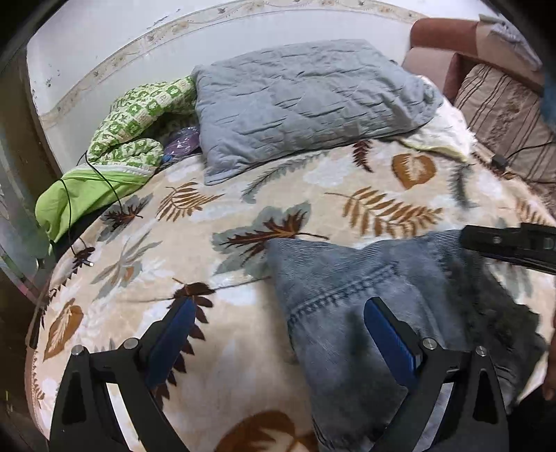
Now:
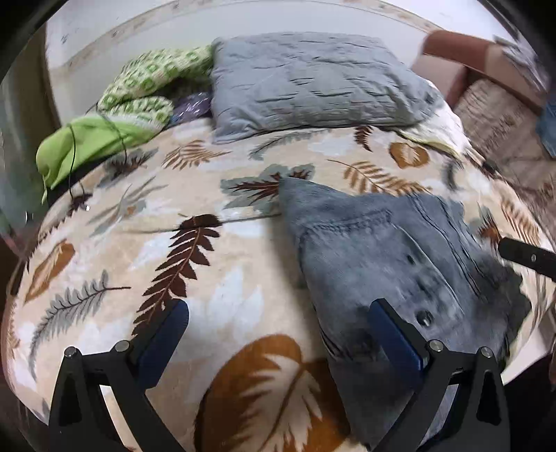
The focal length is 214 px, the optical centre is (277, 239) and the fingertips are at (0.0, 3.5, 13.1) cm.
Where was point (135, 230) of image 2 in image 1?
[133, 300]
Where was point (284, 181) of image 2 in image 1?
[269, 242]
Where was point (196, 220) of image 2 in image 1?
[188, 289]
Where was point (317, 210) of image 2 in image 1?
[304, 281]
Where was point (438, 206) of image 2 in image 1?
[454, 248]
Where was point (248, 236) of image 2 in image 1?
[242, 303]
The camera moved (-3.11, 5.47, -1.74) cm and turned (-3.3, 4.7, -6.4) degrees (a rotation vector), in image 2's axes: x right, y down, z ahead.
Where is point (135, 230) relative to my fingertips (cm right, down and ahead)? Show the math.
Match in image 1: (133, 300)
Lens distortion: too large to triangulate
Depth by eye ≈ 23.5 cm
Right of the camera ≈ -18.5 cm
Down from the camera ≈ -1.2 cm
Offset = (right, down, depth) - fingertips = (-18.5, -1.2, 23.5) - (0.0, 3.5, 13.1) = (-18.5, -4.7, 10.4) cm
If I closed now, would that point be between the fingertips? no
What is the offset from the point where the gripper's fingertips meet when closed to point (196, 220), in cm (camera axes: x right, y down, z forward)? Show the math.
Match in image 1: (188, 289)
Lens distortion: too large to triangulate
Depth by eye ≈ 24.2 cm
Right of the camera ≈ -9.7 cm
Down from the camera ≈ -2.3 cm
Offset = (right, down, depth) - fingertips = (-9.7, -2.3, 24.2) - (0.0, 3.5, 13.1) = (-9.7, -5.8, 11.1) cm
If I closed now, would that point be between the fingertips? no
